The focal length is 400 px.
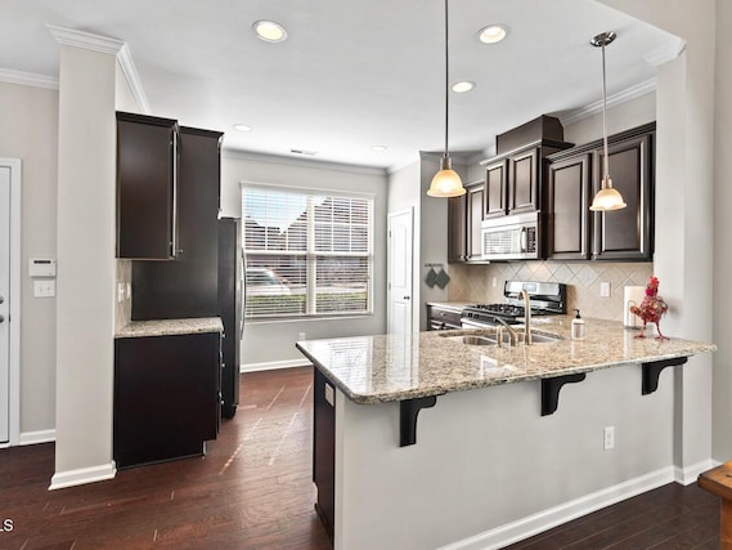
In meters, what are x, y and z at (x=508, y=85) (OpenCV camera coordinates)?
(1.12, -1.48, 3.06)

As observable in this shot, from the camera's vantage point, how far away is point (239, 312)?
3672 mm

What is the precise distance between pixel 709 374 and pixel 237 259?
3.67 metres

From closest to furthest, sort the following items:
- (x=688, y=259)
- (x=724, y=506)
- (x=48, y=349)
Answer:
(x=724, y=506)
(x=688, y=259)
(x=48, y=349)

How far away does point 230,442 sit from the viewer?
10.1ft

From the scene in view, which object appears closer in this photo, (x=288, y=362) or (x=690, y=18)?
(x=690, y=18)

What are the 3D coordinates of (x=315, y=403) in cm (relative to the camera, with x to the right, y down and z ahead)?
(-27, 71, 221)

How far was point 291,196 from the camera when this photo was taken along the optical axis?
5335mm

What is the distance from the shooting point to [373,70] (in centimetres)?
288

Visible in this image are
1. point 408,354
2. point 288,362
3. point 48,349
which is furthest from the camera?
point 288,362

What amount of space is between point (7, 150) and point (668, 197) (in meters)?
4.64

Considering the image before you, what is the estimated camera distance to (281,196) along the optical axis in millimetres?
5285

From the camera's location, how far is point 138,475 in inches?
103

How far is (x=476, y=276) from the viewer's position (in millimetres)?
5124

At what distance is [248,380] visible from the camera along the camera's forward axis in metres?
4.74

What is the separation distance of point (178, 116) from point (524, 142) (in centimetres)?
333

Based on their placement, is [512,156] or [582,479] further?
[512,156]

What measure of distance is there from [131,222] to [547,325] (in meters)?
3.08

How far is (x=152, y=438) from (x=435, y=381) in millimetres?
2193

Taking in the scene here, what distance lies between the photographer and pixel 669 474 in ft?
7.79

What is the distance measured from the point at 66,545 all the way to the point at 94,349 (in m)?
1.06

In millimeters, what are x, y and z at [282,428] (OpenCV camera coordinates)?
(-689, 1273, 3340)

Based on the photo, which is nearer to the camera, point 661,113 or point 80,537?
point 80,537
